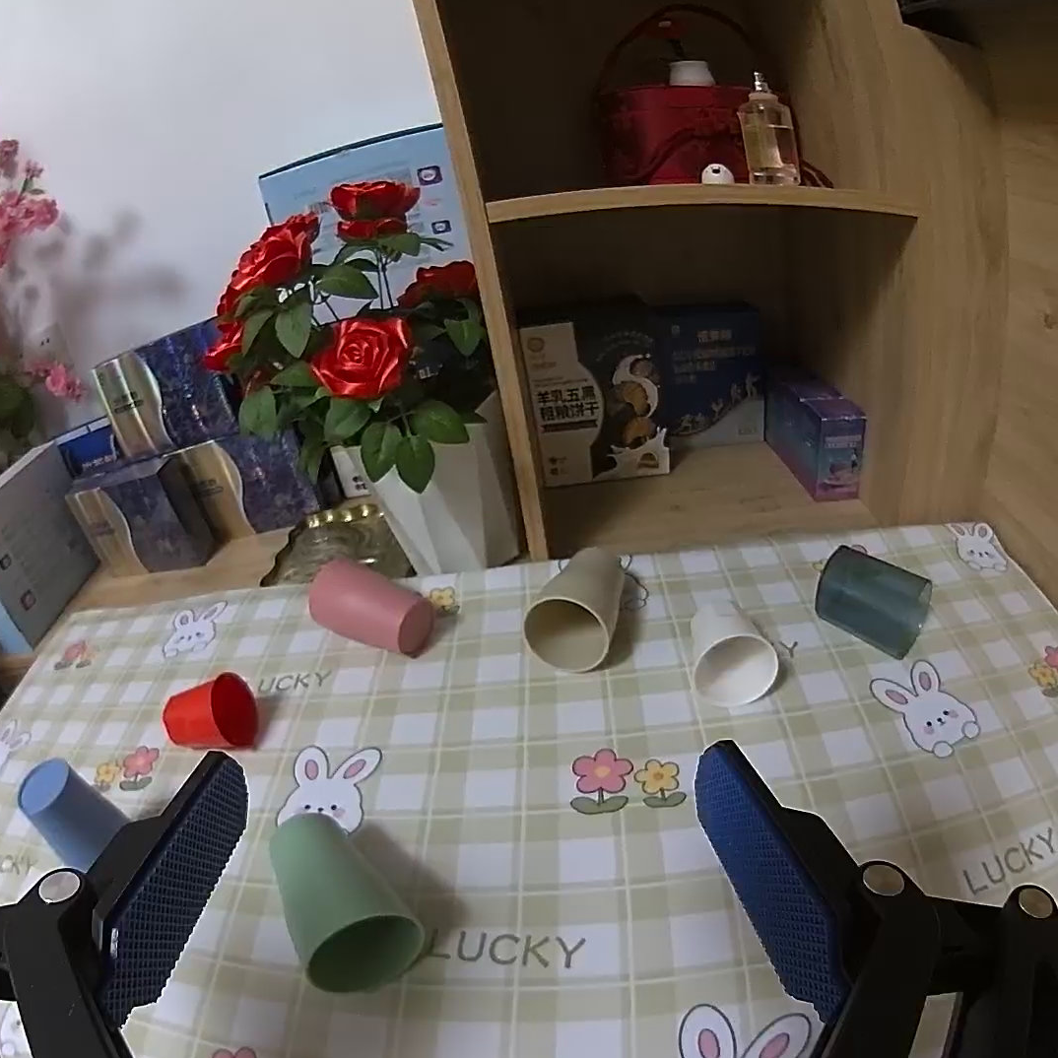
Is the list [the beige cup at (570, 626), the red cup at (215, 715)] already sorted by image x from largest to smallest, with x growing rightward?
yes

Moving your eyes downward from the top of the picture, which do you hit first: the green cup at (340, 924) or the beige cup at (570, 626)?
the beige cup

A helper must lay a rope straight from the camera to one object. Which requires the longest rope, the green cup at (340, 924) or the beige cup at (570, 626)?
the beige cup

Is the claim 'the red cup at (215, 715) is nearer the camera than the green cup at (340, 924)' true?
no

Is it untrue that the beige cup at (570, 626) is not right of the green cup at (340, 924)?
yes

